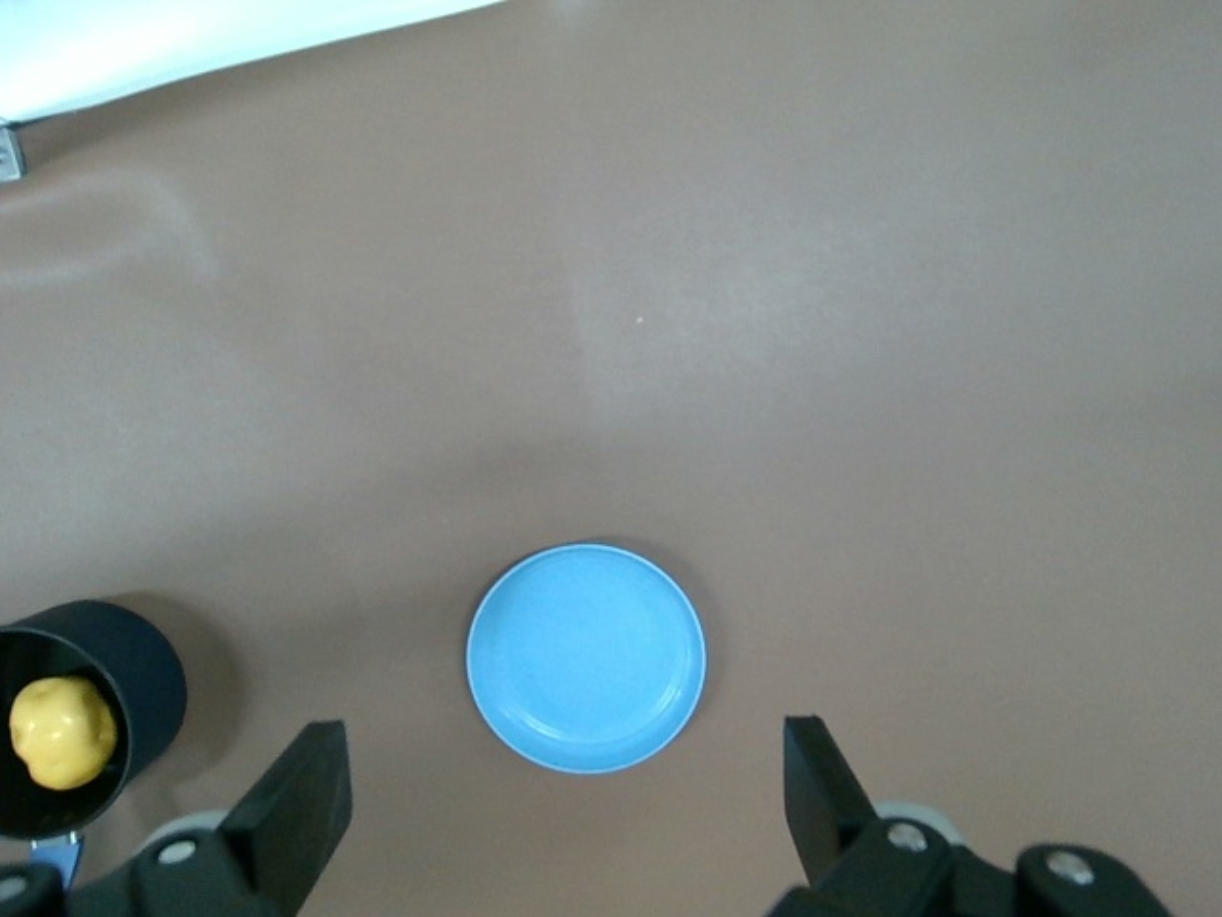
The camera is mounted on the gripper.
<question>Estimate the width of the blue plate near column 587, row 640: is it above 40 cm? Yes or no?</question>
<answer>no</answer>
<question>If the robot picked up the yellow potato, which horizontal direction would it need to carry it to reach the blue plate near column 587, row 640?</question>
<answer>right</answer>
